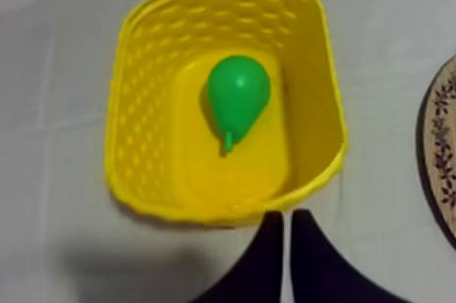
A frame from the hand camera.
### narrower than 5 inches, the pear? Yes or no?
Yes

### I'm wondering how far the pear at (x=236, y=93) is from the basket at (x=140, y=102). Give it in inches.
3.8 inches

